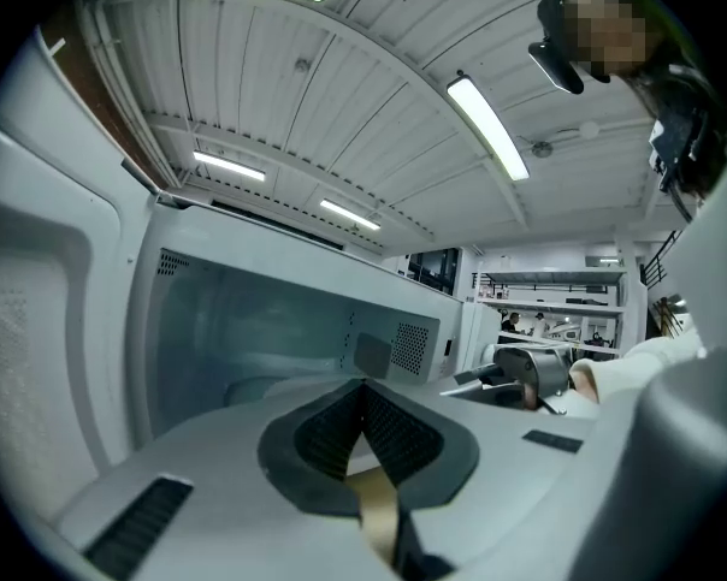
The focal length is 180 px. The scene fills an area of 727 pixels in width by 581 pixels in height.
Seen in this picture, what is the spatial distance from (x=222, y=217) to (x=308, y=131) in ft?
9.07

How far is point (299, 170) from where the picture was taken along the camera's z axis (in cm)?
245.8

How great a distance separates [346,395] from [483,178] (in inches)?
118.02

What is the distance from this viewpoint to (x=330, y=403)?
0.08m

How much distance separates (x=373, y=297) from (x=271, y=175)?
12.508 feet

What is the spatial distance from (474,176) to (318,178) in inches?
92.34

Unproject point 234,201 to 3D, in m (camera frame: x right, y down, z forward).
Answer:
(-2.945, -2.051, 3.401)

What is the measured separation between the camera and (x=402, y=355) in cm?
25.2

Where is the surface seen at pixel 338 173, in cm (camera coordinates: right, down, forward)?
(-40.5, -193.4, 269.8)

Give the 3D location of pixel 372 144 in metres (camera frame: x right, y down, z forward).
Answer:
(0.117, -1.897, 1.999)

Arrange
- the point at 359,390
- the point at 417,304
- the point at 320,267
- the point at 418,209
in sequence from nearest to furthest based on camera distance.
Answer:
the point at 359,390
the point at 320,267
the point at 417,304
the point at 418,209

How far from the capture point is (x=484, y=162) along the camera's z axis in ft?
5.47

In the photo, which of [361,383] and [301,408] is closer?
[301,408]

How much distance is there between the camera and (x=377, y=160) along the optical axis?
7.456ft

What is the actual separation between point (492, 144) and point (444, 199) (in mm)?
1463

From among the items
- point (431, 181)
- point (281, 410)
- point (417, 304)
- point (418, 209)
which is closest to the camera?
point (281, 410)

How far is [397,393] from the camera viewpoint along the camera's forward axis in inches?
3.39

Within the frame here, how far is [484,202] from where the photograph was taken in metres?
2.46

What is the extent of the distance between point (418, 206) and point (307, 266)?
11.683 feet

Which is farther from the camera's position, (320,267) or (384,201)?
(384,201)

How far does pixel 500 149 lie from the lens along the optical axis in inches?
50.95

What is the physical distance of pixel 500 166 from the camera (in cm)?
163.5

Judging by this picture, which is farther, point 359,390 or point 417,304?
point 417,304
